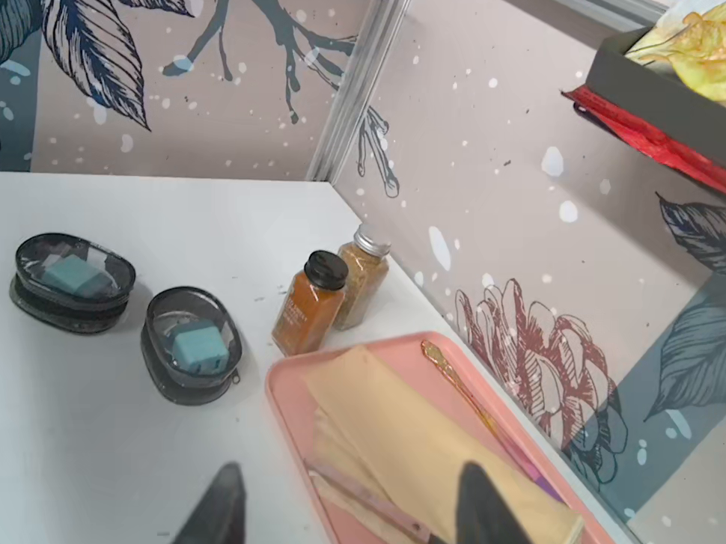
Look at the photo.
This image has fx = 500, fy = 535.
Q: Tell me whether the jaws would still fall short of the teal adapter @ (198, 349) once pushed 53 cm along their axis.
A: No.
Q: Quick one: lateral offset from the jaws to the teal adapter @ (198, 349)? A rough figure will do. Tell me briefly.
A: Just about 14 cm to the left.
